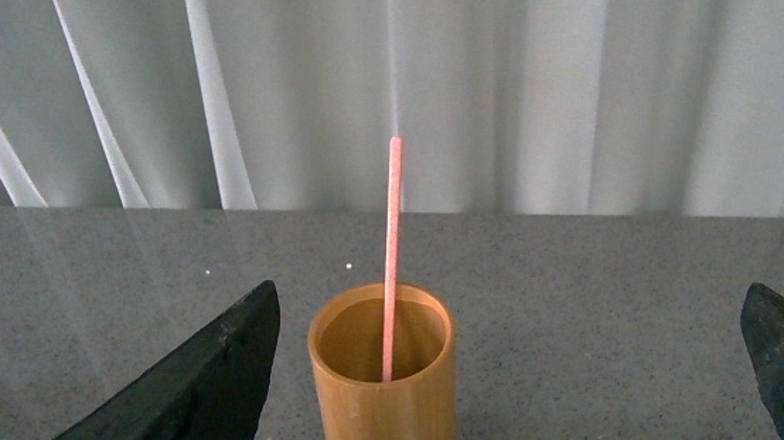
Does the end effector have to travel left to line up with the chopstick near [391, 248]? Yes
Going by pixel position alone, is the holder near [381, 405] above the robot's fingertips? No
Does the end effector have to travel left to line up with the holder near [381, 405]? Yes
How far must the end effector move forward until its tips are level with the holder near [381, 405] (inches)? 4.4 inches
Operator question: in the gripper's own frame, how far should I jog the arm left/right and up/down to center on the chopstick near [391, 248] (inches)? Left by 1.8 inches; down by 5.5 inches
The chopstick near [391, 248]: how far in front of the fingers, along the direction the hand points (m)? 0.193 meters
